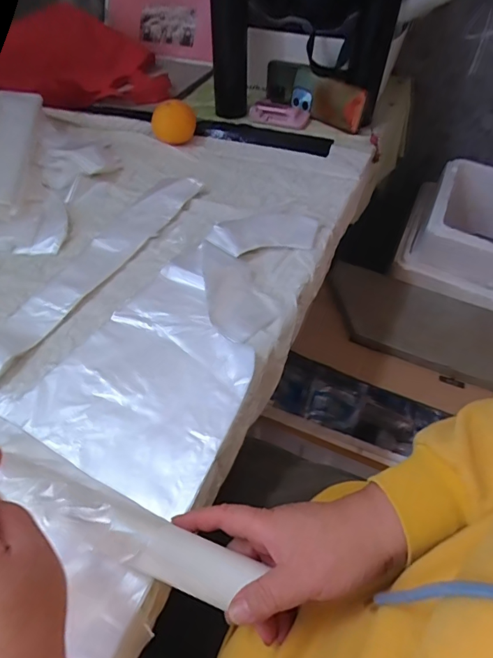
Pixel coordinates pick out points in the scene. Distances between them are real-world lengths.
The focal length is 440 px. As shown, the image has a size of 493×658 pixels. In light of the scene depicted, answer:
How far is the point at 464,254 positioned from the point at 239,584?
0.764 metres

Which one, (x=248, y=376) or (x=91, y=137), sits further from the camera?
(x=91, y=137)

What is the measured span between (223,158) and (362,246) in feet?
2.394

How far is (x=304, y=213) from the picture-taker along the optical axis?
0.631 metres

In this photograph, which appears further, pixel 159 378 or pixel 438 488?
pixel 159 378

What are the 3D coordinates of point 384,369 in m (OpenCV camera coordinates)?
(0.246, 0.074, 0.795)

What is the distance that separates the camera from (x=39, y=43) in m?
0.802

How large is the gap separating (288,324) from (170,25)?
32.29 inches

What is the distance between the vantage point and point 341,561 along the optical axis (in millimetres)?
287

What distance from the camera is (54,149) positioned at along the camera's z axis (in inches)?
27.78

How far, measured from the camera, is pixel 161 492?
15.06 inches

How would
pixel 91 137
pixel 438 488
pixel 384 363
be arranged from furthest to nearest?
pixel 384 363
pixel 91 137
pixel 438 488

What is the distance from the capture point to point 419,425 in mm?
857

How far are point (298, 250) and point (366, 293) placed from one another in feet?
1.258

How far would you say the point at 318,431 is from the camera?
85.8 cm

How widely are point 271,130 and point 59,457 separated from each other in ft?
2.197

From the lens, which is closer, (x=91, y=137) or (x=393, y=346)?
(x=91, y=137)

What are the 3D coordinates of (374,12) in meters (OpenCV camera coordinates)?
(0.194, -0.482, 0.683)

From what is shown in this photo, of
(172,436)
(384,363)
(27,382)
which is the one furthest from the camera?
(384,363)

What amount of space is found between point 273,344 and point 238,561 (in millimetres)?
231

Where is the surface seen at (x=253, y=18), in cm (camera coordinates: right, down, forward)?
(1.0, -53.3, 76.1)

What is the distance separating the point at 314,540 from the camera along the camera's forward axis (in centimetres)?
29.5

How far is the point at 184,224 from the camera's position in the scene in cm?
62.9
